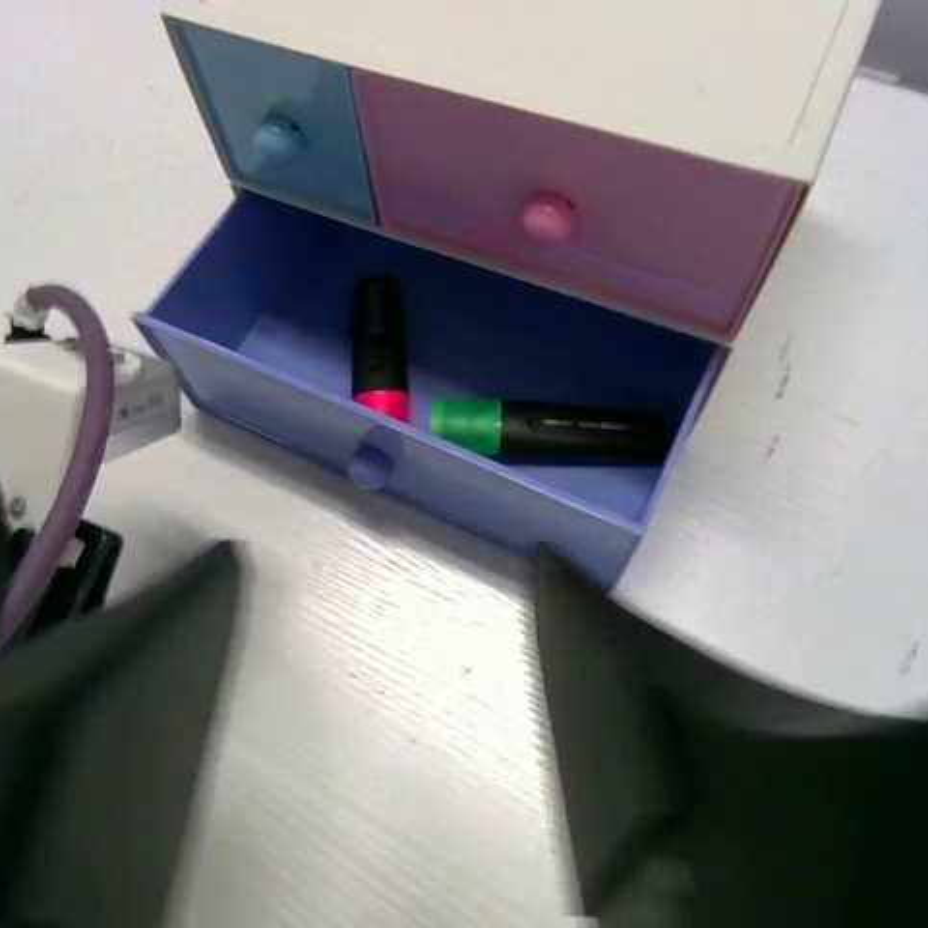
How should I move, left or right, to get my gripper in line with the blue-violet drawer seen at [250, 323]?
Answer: left
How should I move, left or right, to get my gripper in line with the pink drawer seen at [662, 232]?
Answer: right
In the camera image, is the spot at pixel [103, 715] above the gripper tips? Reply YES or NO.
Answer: NO
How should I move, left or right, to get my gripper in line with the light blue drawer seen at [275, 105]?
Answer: left
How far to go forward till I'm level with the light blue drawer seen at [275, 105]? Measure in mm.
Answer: 207 millimetres
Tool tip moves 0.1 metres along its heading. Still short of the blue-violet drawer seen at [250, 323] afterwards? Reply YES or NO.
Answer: YES
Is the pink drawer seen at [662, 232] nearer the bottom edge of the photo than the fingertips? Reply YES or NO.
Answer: NO
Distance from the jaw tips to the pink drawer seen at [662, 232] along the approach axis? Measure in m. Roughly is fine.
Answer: 0.14 metres
